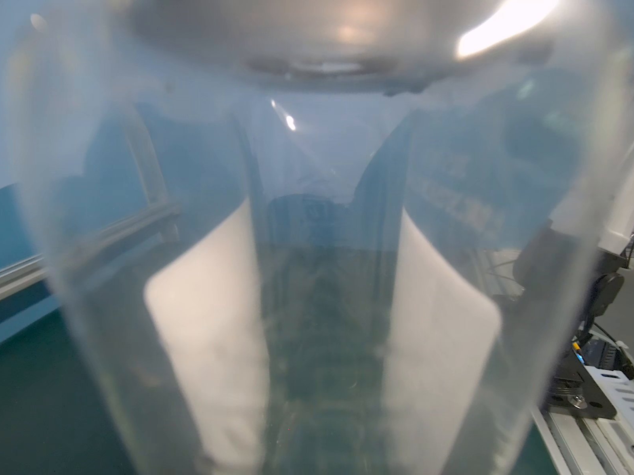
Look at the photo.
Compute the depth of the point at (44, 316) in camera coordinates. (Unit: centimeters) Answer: 41.7 centimeters.
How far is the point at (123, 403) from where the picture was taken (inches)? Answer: 10.1 inches.
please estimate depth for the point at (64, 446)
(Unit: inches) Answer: 9.7 inches.
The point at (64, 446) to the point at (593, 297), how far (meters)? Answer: 0.535 meters.
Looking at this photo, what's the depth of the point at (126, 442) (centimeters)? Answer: 24.6 centimeters.
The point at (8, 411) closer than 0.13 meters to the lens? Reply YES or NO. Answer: NO.
